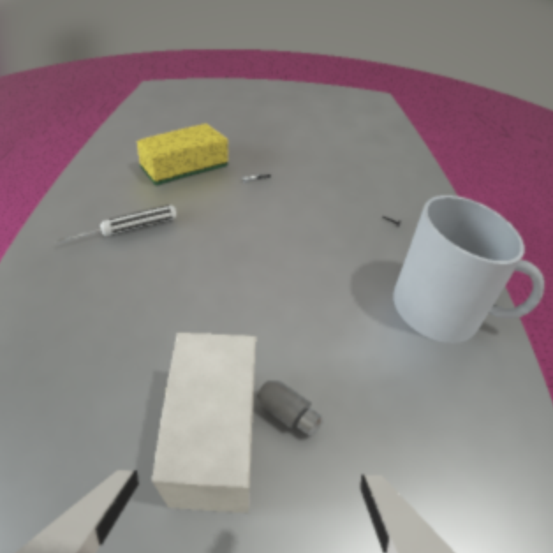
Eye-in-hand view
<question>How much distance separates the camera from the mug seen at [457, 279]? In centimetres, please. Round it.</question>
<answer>29 cm.</answer>
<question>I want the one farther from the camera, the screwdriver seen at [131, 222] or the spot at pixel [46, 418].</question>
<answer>The screwdriver seen at [131, 222].</answer>
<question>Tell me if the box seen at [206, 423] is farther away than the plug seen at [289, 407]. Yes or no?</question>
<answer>No.</answer>
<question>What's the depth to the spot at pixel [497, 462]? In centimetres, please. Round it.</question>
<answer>25 cm.</answer>
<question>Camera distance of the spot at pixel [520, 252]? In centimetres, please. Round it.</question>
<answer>28 cm.</answer>
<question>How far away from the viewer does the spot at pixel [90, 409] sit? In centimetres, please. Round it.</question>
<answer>26 cm.</answer>
